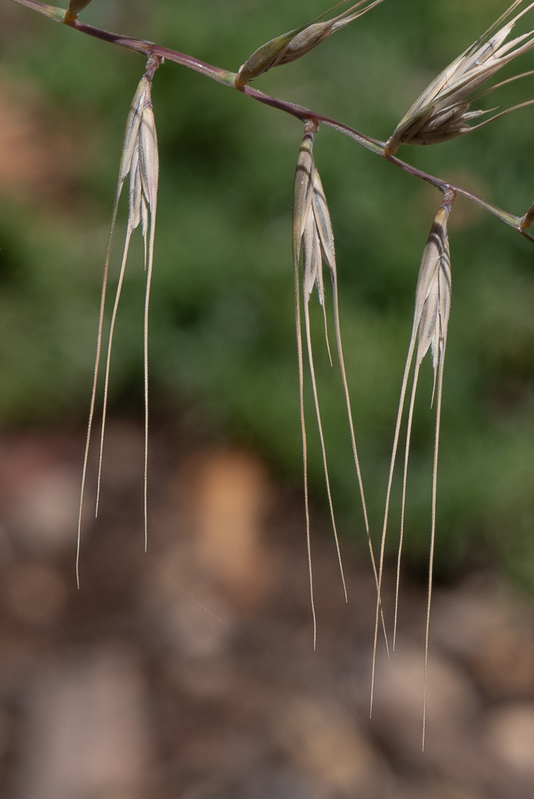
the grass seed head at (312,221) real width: 0.2 cm
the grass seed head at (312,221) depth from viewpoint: 6.2 cm
